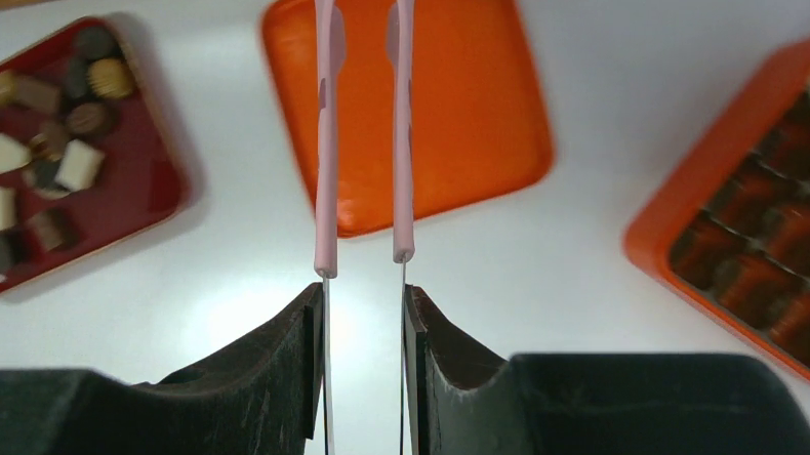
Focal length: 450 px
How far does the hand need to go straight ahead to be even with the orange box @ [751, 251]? 9.4 centimeters
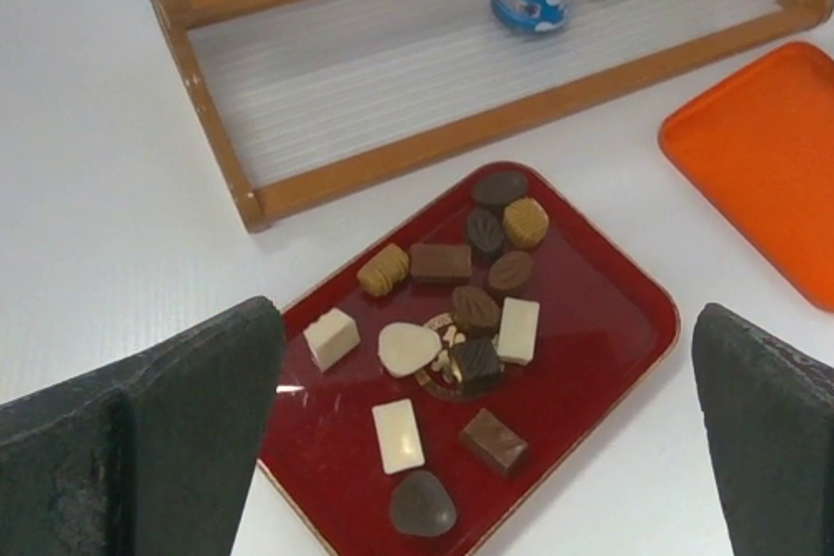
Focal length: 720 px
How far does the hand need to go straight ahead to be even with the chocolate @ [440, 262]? 17.7 centimeters
